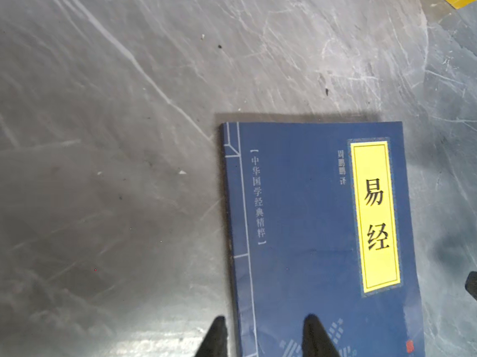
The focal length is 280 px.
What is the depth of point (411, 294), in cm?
19.8
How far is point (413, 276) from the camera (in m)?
0.199
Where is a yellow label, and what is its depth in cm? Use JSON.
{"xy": [372, 183], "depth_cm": 19.0}
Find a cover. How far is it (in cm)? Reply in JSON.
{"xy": [317, 179], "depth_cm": 17.2}
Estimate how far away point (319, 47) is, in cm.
19.2
